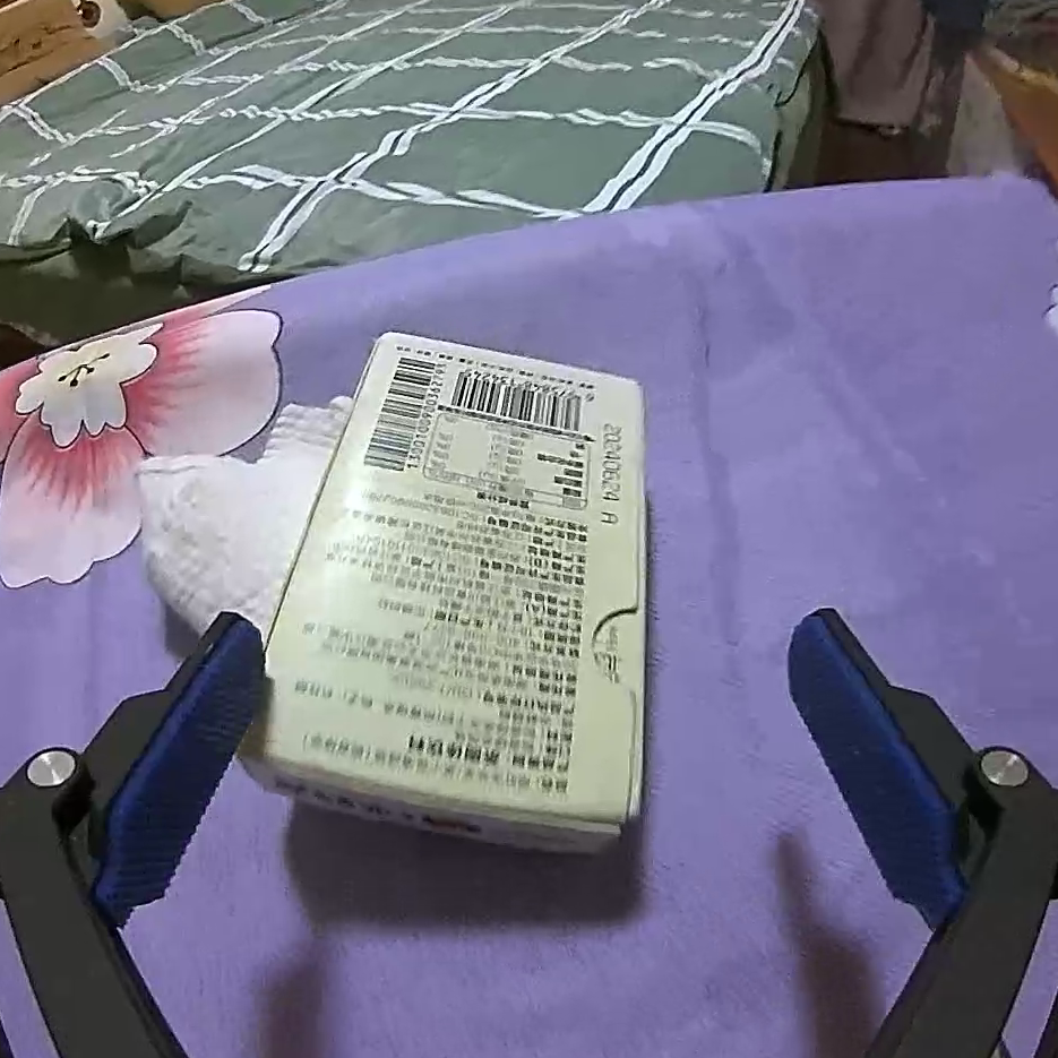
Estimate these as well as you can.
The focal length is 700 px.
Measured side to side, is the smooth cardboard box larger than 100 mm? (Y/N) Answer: N
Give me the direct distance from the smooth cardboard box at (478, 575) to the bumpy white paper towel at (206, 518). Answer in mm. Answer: The direct distance between the smooth cardboard box and the bumpy white paper towel works out to 79 mm.
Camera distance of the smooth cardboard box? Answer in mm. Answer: The smooth cardboard box has a depth from the camera of 138 mm.
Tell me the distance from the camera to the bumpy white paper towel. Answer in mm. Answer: The camera is separated from the bumpy white paper towel by 168 mm.
